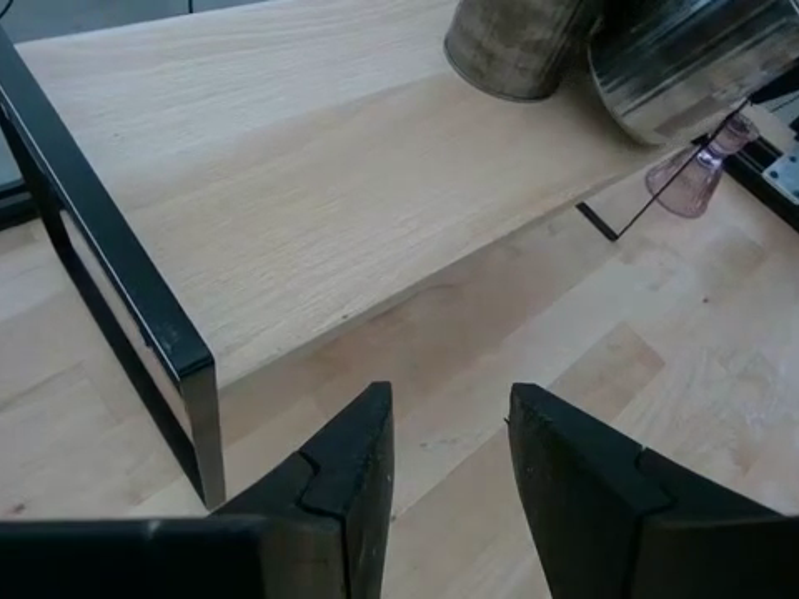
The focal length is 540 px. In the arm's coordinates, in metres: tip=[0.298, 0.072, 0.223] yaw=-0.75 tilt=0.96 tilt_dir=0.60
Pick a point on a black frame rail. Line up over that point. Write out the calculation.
Black frame rail: pixel (62, 180)
Spot straight below the gripper: (292, 562)
Gap right in the picture ≈ -0.108 m
Gap up in the picture ≈ 0.087 m
Picture right, in the arm's axes = (cos(yaw), sin(yaw)) = (cos(-0.75), sin(-0.75)) = (0.732, -0.682)
Picture up, in the arm's axes = (-sin(yaw), cos(yaw)) = (0.682, 0.732)
Move = gap right × picture right + gap up × picture up = -0.108 × (0.732, -0.682) + 0.087 × (0.682, 0.732) = (-0.020, 0.137) m
Goal = tip + move = (0.298, 0.072) + (-0.020, 0.137) = (0.278, 0.209) m
Distance to move = √((-0.020)² + 0.137²) = 0.138 m
Already lined up (within 0.02 m)? 0.138 ≥ 0.02, so no
